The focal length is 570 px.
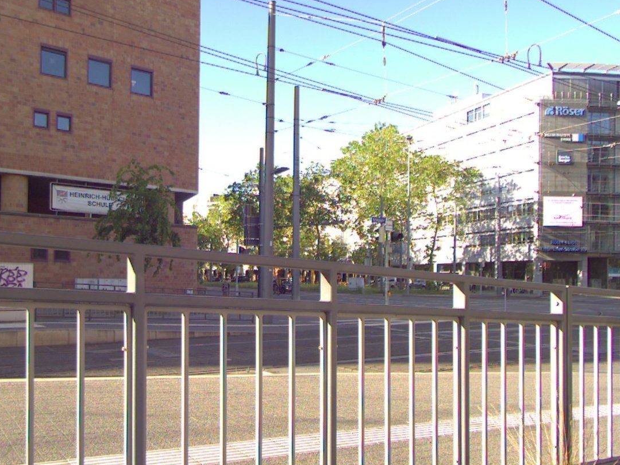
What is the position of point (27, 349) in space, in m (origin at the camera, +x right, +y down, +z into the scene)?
(-4.96, 1.96, 9.26)

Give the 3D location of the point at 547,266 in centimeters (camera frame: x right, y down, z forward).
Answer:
(2952, 441, 7736)

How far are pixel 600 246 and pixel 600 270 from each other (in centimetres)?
397

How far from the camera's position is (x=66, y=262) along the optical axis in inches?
1117

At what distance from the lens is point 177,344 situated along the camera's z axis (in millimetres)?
10575

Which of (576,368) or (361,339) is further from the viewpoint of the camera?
(361,339)

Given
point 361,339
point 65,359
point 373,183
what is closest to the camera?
point 65,359

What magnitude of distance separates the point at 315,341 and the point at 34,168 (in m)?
21.7

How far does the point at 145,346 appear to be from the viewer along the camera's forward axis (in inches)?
400

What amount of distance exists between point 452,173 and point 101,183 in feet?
153

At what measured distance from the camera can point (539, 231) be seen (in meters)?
71.6

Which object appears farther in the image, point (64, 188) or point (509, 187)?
point (509, 187)

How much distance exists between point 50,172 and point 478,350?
79.7 ft

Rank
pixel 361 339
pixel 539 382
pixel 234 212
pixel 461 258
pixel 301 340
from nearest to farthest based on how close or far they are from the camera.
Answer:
pixel 539 382 < pixel 301 340 < pixel 361 339 < pixel 234 212 < pixel 461 258

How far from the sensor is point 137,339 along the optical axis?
1122cm

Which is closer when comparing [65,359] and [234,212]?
[65,359]

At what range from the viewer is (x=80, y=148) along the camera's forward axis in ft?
96.0

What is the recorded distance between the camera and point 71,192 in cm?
2895

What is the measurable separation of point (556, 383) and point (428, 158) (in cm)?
6006

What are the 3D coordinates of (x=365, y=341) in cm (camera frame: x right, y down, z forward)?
(114, 221, 1215)

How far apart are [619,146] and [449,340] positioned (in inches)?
2757

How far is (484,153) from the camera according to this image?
7959cm

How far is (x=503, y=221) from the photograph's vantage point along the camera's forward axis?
2983 inches
